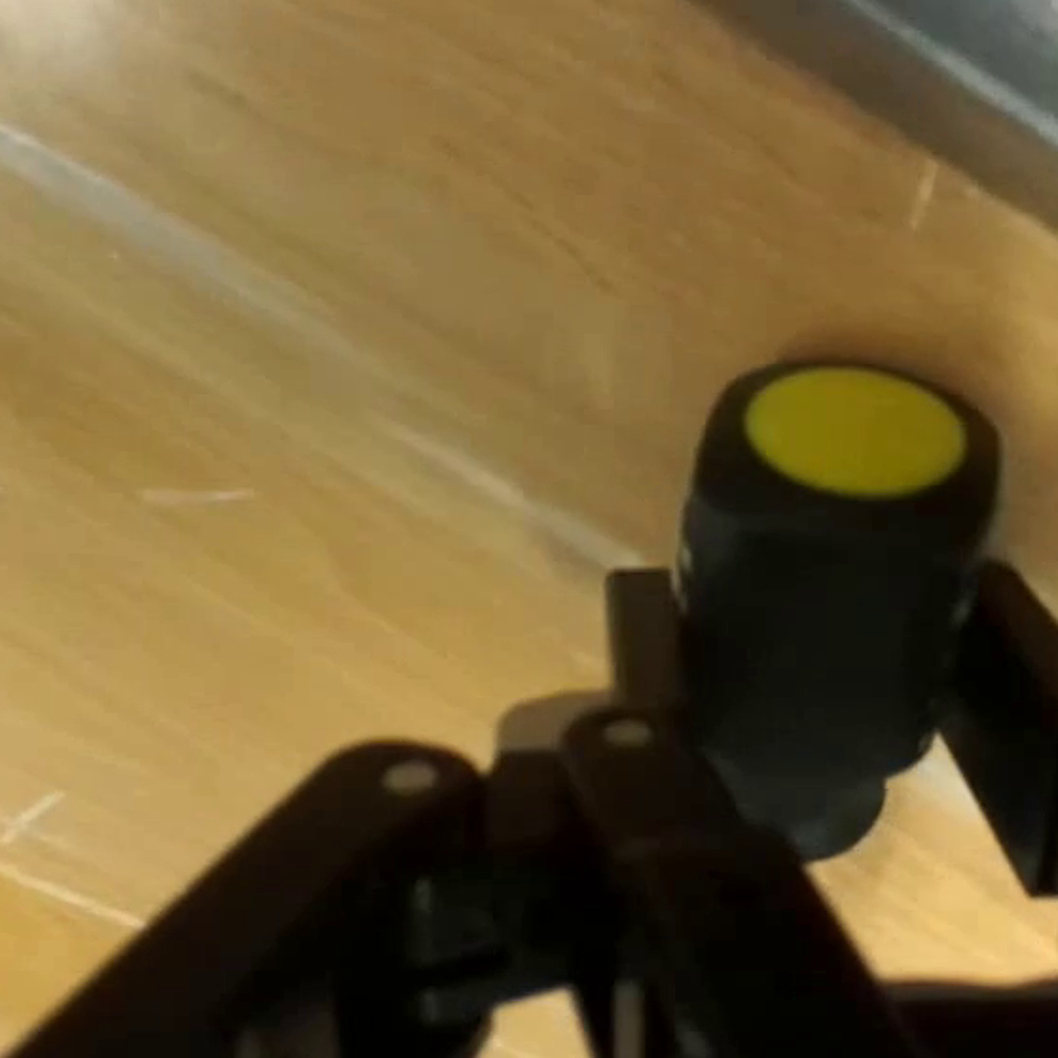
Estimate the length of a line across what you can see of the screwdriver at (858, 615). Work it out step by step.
Actual span: about 3.0 cm
Opposite edges: (679, 566), (955, 642)
Span in the image = sqrt((955 - 679)^2 + (642 - 566)^2) = 286 px
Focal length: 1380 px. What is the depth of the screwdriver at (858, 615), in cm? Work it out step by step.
Depth = focal length * actual span / span in the image = 1380 * 3.0 / 286 = 14.5 cm
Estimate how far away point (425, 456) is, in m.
0.175
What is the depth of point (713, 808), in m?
0.113
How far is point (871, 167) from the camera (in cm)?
13.5
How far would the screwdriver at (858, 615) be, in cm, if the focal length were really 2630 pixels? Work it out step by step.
Depth = focal length * actual span / span in the image = 2630 * 3.0 / 286 = 27.6 cm
